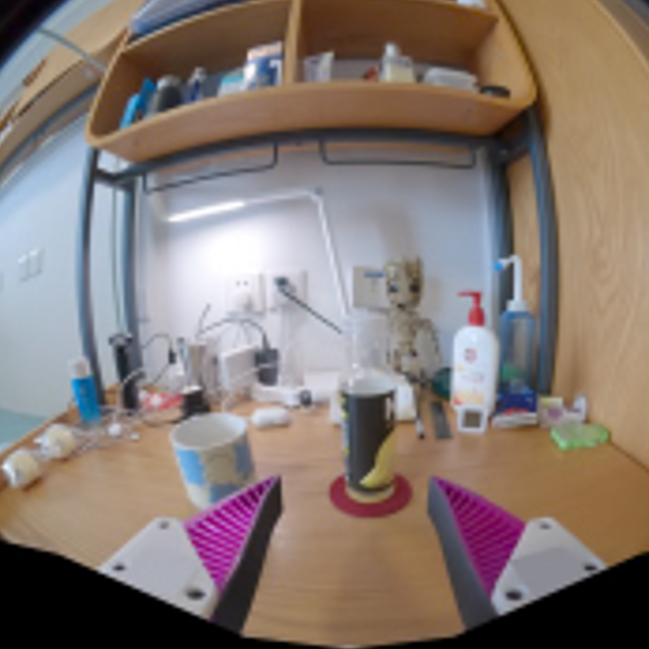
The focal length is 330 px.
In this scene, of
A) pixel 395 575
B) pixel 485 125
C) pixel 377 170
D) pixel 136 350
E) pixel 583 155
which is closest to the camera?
pixel 395 575

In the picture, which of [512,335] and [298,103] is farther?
[512,335]

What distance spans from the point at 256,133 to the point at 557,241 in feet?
1.90

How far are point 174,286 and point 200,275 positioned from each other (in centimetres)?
7.5

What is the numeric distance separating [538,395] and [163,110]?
0.87 m

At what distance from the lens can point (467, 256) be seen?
68.0 cm

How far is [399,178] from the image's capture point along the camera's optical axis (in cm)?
66.4

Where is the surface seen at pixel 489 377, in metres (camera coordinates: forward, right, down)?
(0.453, 0.252, 0.077)

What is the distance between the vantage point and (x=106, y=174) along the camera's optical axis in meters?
0.53

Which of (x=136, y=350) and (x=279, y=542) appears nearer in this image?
(x=279, y=542)

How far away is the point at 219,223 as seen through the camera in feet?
2.27

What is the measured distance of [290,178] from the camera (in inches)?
26.50

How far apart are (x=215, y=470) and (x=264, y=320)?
0.47 m

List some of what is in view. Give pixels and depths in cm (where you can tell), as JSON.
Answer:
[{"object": "pale mug", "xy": [215, 455], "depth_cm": 27.3}, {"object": "white pump bottle", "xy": [474, 362], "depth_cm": 46.1}, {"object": "wooden table", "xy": [343, 579], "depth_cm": 19.8}, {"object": "wooden panel", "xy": [624, 234]}, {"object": "dark cup", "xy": [369, 429], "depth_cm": 28.7}, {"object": "red coaster", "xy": [373, 497], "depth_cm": 30.0}]

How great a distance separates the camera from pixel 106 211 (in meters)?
0.69

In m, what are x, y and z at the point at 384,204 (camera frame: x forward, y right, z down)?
(0.675, 0.126, -0.264)

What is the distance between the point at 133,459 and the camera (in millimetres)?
386

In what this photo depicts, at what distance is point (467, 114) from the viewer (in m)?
0.44
